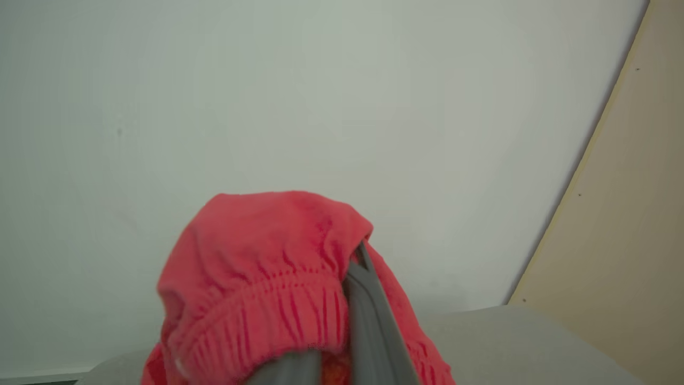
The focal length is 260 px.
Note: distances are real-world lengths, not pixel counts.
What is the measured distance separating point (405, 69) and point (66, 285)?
0.789 meters

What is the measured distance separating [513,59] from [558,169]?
0.408 m

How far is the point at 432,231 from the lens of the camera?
2.382ft

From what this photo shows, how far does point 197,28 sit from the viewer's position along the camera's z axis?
40.4cm

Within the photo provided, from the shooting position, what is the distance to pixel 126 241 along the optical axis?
0.477m

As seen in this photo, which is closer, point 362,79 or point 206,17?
point 206,17

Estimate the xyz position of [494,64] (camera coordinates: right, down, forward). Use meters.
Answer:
(0.366, -0.357, 0.602)

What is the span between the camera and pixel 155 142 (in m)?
0.439

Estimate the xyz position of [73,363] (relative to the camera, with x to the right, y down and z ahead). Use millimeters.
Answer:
(-573, 321, 519)

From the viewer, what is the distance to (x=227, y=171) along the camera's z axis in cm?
49.7

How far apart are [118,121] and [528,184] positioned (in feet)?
3.348

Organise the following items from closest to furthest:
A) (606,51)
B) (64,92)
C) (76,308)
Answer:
(64,92) → (76,308) → (606,51)

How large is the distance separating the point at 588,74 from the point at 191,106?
3.138 feet

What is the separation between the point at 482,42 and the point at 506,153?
29.8 cm

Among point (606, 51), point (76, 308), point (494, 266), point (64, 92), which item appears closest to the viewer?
point (64, 92)

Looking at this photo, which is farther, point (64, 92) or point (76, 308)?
point (76, 308)

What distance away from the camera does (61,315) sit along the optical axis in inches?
18.83

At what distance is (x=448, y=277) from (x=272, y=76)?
741 millimetres

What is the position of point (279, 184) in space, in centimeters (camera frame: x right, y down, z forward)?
(-12.8, -6.1, 53.8)

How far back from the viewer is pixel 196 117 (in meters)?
0.448

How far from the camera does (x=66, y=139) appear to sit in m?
0.393

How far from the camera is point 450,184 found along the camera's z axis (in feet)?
2.255

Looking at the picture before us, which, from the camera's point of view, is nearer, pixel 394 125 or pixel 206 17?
pixel 206 17
